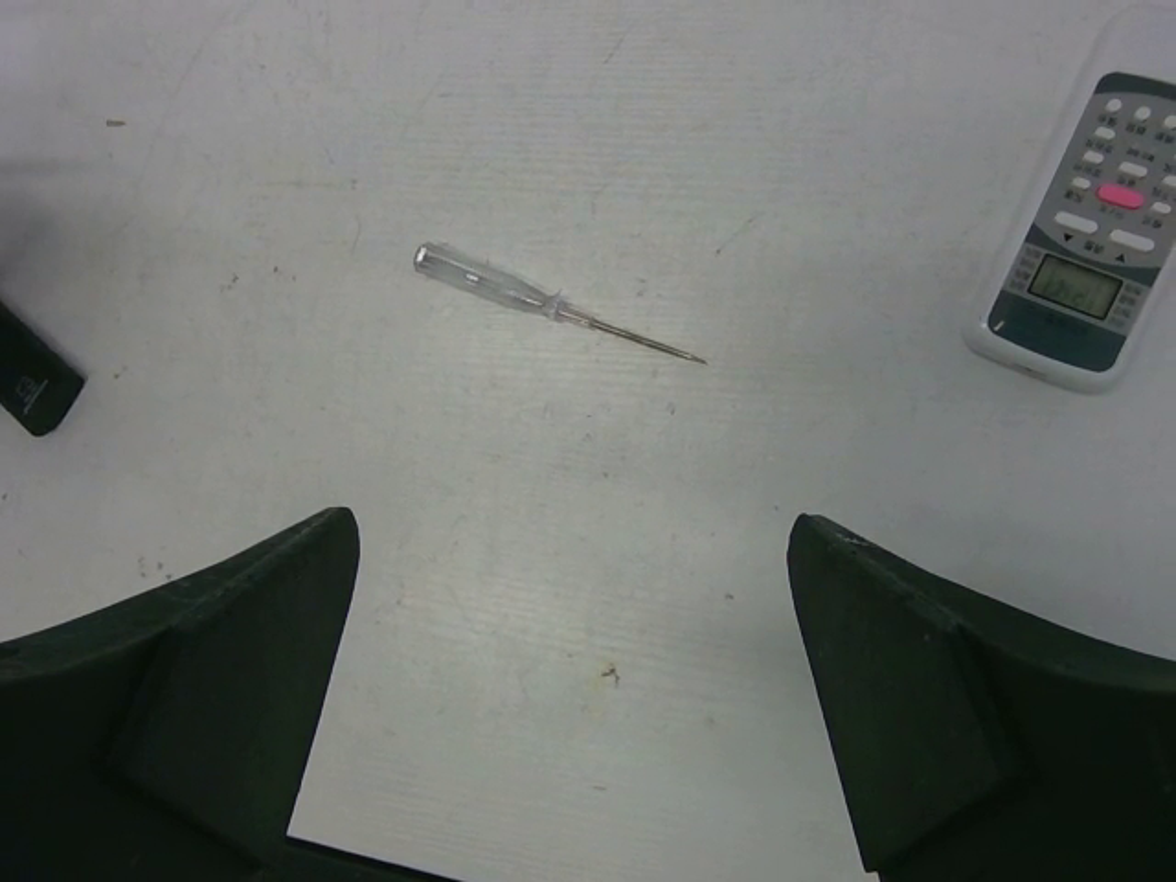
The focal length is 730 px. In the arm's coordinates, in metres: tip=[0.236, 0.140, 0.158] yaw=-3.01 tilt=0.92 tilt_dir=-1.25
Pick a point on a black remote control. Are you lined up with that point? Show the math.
Black remote control: at (39, 384)
Where the gripper would land if it went straight down: (669, 494)
Gap right in the picture ≈ -0.320 m
Gap up in the picture ≈ 0.052 m
Picture right, in the arm's axes = (cos(yaw), sin(yaw)) = (cos(-3.01), sin(-3.01)) = (-0.991, -0.131)
Picture up, in the arm's axes = (-sin(yaw), cos(yaw)) = (0.131, -0.991)
Move = gap right · picture right + gap up · picture up = -0.320 · (-0.991, -0.131) + 0.052 · (0.131, -0.991) = (0.324, -0.010) m
Goal = tip + move = (0.236, 0.140) + (0.324, -0.010) = (0.560, 0.130) m
Distance to move = √(0.324² + (-0.010)²) = 0.324 m
Lined up (within 0.02 m)? 0.324 ≥ 0.02, so no
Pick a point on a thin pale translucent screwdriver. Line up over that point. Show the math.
Thin pale translucent screwdriver: at (438, 261)
Where the gripper would land if it went straight down: (669, 494)
Gap right in the picture ≈ -0.104 m
Gap up in the picture ≈ 0.105 m
Picture right, in the arm's axes = (cos(yaw), sin(yaw)) = (cos(-3.01), sin(-3.01)) = (-0.991, -0.131)
Picture up, in the arm's axes = (-sin(yaw), cos(yaw)) = (0.131, -0.991)
Move = gap right · picture right + gap up · picture up = -0.104 · (-0.991, -0.131) + 0.105 · (0.131, -0.991) = (0.117, -0.090) m
Goal = tip + move = (0.236, 0.140) + (0.117, -0.090) = (0.353, 0.050) m
Distance to move = √(0.117² + (-0.090)²) = 0.148 m
Lined up to begin with (within 0.02 m)? 0.148 ≥ 0.02, so no
